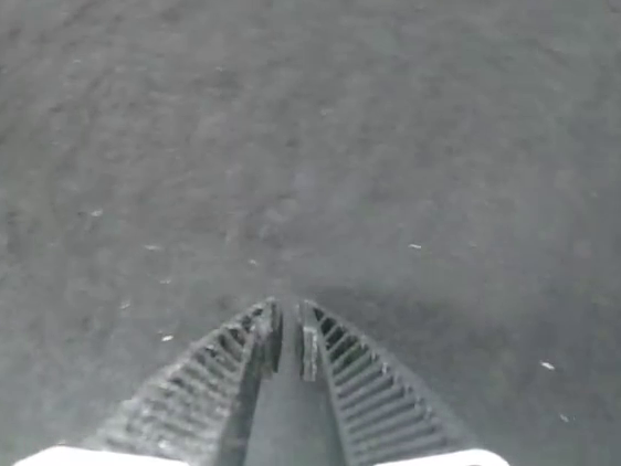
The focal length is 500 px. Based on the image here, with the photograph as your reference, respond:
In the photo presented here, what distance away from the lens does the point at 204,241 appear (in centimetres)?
14.4

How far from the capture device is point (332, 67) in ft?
0.484

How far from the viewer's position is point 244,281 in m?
0.143

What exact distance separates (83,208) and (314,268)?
70 mm

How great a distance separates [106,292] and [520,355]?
11.8 centimetres

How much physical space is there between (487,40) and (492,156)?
0.113 feet

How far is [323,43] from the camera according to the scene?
148mm

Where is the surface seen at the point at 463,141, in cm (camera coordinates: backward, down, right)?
(-14.4, -2.6, 4.4)

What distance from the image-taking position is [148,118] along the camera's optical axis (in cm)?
14.9

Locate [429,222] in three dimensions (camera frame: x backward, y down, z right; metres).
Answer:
(-0.142, -0.003, 0.034)

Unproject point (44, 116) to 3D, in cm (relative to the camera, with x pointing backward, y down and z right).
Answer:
(-15.1, -3.5, -7.9)

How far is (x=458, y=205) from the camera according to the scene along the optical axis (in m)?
0.142

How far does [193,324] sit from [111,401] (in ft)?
0.103

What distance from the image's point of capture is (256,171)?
14.6 cm

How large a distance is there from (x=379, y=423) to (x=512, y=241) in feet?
0.248

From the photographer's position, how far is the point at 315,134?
0.146 meters

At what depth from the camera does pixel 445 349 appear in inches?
5.47

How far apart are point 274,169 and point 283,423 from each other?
0.071m
